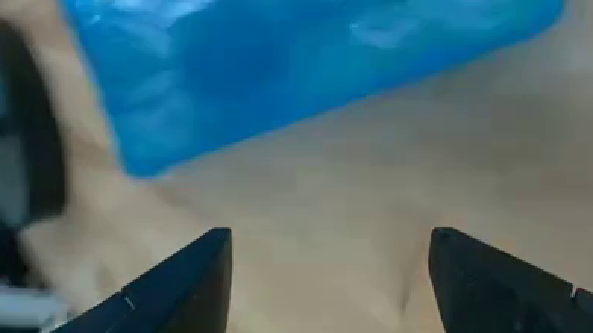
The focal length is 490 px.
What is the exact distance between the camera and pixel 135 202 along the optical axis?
27.8 cm

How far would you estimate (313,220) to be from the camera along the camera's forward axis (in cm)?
17.0

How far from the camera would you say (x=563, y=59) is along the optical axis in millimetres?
101

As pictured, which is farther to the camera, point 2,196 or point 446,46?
point 2,196

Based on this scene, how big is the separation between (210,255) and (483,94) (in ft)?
0.239

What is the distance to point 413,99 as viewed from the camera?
0.130m

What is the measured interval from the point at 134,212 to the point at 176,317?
0.755ft

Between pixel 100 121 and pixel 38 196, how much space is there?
9.6cm

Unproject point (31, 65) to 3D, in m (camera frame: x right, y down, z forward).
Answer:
(-0.174, -0.066, 0.322)

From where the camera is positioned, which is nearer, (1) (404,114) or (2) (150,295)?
(2) (150,295)

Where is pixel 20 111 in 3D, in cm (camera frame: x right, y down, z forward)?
(-17.9, -3.6, 31.8)

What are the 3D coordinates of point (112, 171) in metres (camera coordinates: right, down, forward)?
(-0.109, 0.003, 0.292)

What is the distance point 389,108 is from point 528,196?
0.043 metres

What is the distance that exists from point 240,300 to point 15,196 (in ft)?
0.742

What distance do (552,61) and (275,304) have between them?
139mm

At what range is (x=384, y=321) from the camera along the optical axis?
0.157 metres

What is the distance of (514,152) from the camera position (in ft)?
0.371

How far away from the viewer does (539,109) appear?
4.21 inches

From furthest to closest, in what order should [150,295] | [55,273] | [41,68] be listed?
[55,273], [41,68], [150,295]

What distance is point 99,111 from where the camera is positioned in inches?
11.34

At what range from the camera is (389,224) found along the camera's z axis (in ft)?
0.479

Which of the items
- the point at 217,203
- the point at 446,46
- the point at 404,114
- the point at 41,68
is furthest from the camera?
the point at 41,68

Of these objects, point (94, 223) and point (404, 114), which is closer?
point (404, 114)
